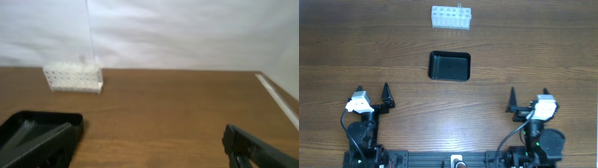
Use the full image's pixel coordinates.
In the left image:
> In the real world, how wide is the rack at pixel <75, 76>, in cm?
That'd be about 10.1 centimeters.
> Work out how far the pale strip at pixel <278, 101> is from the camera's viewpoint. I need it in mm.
About 536 millimeters.
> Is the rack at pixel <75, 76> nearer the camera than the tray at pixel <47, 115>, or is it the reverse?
Closer: the tray
